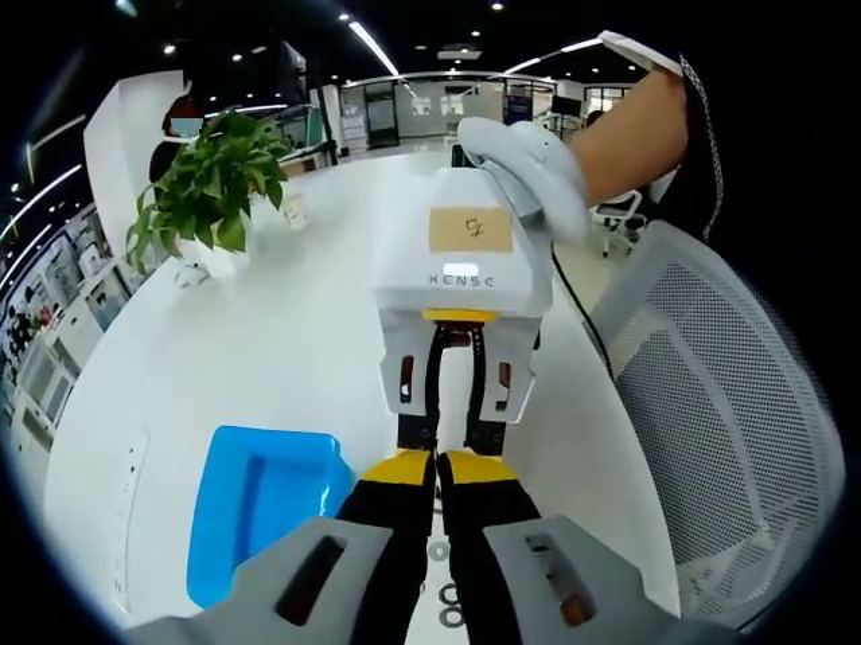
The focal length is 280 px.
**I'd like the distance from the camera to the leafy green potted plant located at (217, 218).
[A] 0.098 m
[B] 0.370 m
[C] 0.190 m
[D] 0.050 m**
[B]

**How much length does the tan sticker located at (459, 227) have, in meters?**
0.024 m

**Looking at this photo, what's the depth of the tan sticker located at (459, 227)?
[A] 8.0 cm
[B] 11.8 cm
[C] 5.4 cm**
[A]

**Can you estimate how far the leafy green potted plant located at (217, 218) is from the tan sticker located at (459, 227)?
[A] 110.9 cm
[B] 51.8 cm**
[B]

